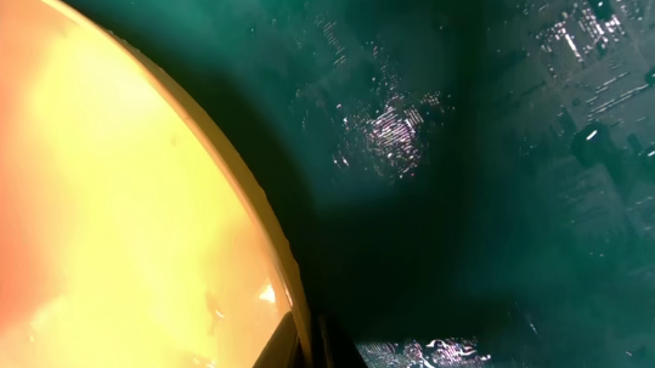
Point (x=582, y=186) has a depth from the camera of 7.6 cm.
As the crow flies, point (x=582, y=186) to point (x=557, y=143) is 1.0 cm.
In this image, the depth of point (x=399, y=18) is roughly 7.6 cm.
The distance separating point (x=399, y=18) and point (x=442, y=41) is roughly 0.9 cm.
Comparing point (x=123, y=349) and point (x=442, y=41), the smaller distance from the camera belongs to point (x=442, y=41).
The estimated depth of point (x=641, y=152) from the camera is 7.2 cm.
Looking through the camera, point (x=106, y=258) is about 10.9 cm away.
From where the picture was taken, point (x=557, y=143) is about 7.5 cm away.
